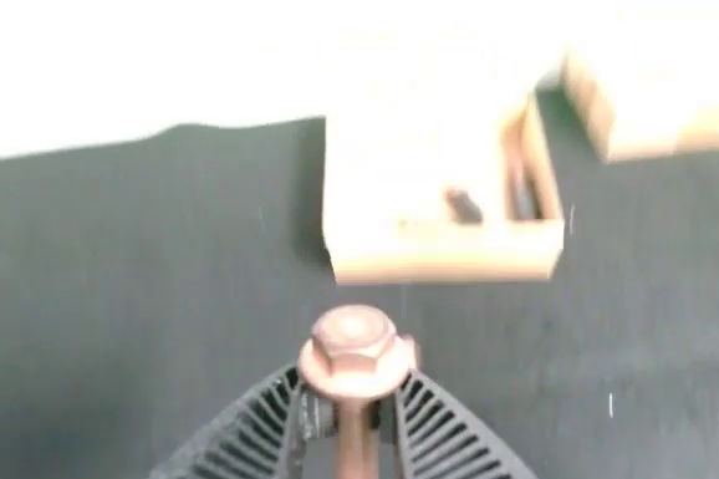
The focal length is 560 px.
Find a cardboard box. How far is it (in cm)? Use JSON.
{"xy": [393, 156], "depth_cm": 46.5}
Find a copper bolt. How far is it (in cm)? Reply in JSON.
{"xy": [355, 360], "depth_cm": 11.1}
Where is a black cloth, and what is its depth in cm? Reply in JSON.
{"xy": [167, 276], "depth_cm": 40.7}
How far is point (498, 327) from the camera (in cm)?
37.7
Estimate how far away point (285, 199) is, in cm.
44.4
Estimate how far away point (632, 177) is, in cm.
44.8
